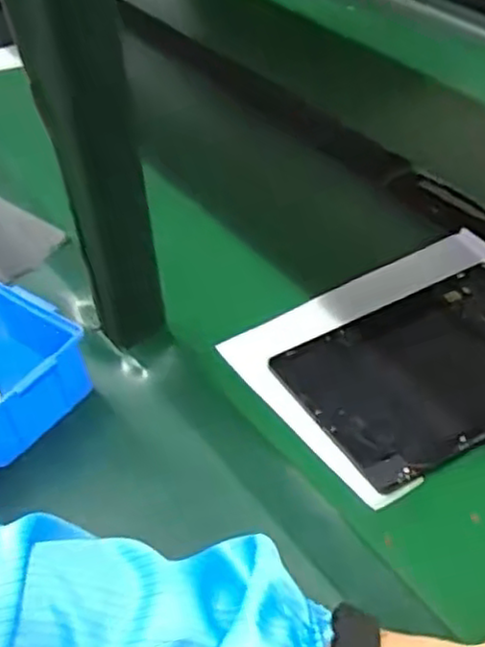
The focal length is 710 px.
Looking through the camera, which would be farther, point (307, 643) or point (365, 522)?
point (365, 522)

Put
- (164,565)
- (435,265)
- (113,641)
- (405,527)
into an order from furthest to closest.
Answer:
1. (435,265)
2. (405,527)
3. (164,565)
4. (113,641)

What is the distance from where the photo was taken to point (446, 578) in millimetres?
439

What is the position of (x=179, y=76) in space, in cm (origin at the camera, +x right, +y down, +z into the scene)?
(-8.3, -31.2, 96.7)

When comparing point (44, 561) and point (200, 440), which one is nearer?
point (44, 561)

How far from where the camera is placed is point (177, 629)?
29.5 centimetres

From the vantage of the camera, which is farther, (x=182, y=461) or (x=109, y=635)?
(x=182, y=461)

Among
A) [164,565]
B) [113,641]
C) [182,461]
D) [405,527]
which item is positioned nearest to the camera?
[113,641]

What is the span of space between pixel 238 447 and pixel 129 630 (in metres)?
0.23

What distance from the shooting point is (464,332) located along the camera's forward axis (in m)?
0.60

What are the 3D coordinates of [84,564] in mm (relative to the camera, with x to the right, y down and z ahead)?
(-75, 114, 319)

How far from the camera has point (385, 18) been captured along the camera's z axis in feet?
3.57

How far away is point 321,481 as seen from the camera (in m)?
0.49

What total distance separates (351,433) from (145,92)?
2.006 feet

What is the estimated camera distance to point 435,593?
1.420ft

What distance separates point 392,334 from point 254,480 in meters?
0.19

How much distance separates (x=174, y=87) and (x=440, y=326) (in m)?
0.54

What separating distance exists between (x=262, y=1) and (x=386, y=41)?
0.747 feet

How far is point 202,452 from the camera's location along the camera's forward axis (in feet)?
1.70

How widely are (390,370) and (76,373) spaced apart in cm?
25.0

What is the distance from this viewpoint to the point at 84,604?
0.30 meters

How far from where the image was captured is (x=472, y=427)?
53.0 cm

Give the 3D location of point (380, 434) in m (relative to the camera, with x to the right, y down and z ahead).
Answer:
(0.105, 0.085, 0.532)
